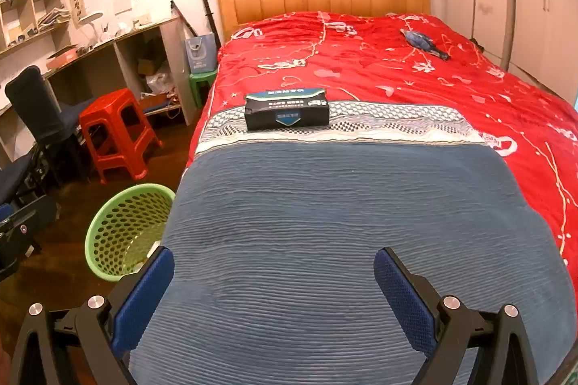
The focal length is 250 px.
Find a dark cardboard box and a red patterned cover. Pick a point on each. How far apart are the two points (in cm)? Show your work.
Dark cardboard box: pixel (297, 107), depth ≈ 48.0 cm
Red patterned cover: pixel (357, 57), depth ≈ 87.9 cm
Difference in the image plane ≈ 45.4 cm
Depth difference = 87.9 − 48.0 = 39.9 cm
Total distance = √(difference in the image plane² + depth difference²) = √(45.4² + 39.9²) = 60.4 cm
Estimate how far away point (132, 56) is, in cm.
141.5
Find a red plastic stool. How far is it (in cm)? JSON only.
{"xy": [129, 141], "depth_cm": 119.0}
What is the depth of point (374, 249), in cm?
26.7
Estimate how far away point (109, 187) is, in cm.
124.4
